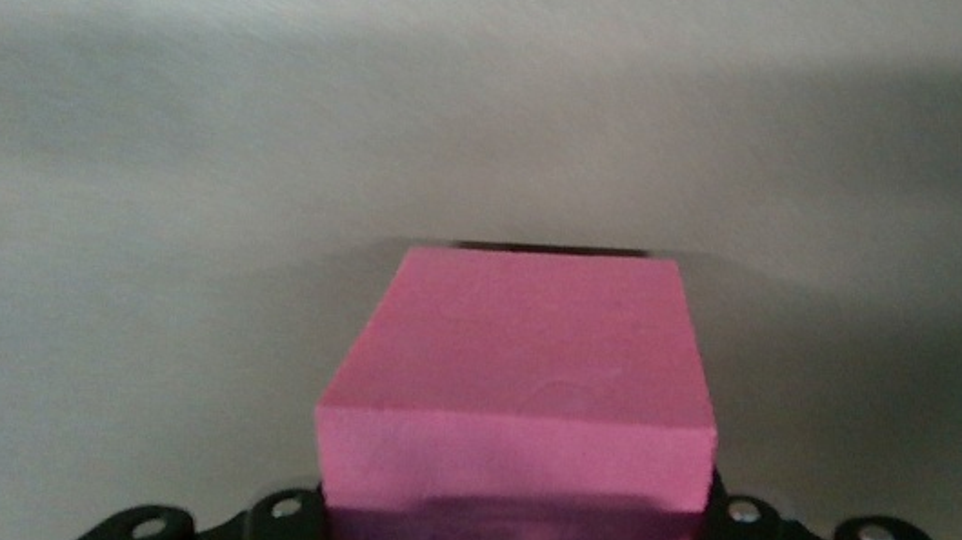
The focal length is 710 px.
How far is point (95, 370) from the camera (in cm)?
17.8
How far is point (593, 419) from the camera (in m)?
0.103
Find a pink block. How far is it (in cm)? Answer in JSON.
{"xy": [513, 419], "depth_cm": 10.2}
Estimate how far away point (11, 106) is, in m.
0.162
